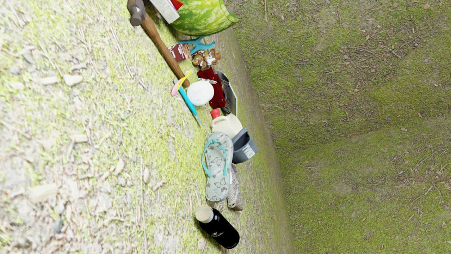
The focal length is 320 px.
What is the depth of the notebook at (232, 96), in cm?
154.7
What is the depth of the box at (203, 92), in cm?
110.7
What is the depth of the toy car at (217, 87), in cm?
129.4
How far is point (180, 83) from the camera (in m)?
0.951
